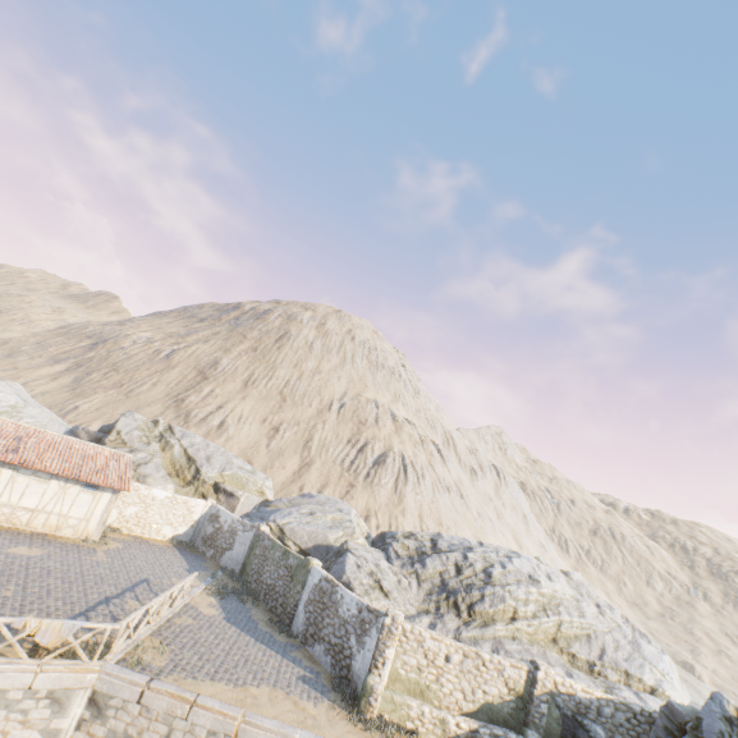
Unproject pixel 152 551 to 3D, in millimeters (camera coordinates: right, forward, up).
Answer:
(-12649, 23827, -10860)

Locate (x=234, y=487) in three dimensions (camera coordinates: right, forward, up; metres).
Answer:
(-10.78, 32.73, -9.76)

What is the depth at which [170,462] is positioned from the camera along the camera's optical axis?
32197 mm

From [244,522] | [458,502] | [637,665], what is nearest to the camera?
[637,665]

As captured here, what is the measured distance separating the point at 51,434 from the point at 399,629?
2183cm

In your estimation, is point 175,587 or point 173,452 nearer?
point 175,587

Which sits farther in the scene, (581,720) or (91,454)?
(91,454)

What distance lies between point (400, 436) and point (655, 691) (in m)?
49.3

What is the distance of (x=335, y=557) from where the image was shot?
23.6 meters

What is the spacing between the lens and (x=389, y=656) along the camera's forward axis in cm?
1495

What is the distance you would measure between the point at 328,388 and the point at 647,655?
58295 mm

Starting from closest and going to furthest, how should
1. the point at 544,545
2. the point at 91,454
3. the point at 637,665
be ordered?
the point at 637,665 < the point at 91,454 < the point at 544,545

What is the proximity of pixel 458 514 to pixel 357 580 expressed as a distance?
4155 centimetres

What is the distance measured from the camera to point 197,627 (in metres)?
16.3

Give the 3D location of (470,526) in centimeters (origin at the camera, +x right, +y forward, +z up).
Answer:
(1446, 5810, -2289)

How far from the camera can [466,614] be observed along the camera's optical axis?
20819 millimetres

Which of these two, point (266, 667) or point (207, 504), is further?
point (207, 504)

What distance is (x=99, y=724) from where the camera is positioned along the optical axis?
1122cm

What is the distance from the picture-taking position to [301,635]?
1841 cm

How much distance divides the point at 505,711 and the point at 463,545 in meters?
13.2

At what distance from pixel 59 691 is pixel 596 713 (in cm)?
1804

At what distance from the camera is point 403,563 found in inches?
971

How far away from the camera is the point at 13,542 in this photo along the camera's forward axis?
1836 centimetres
